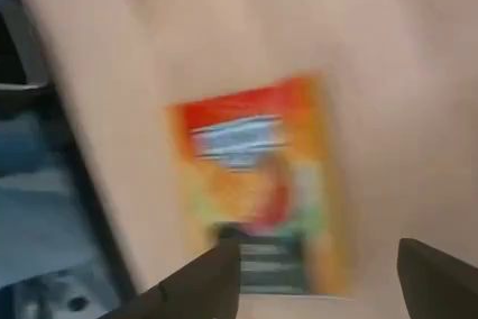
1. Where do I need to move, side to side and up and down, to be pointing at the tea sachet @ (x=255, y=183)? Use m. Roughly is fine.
0.02 meters left, 0.01 meters up
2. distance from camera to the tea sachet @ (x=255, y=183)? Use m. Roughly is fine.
0.13 meters
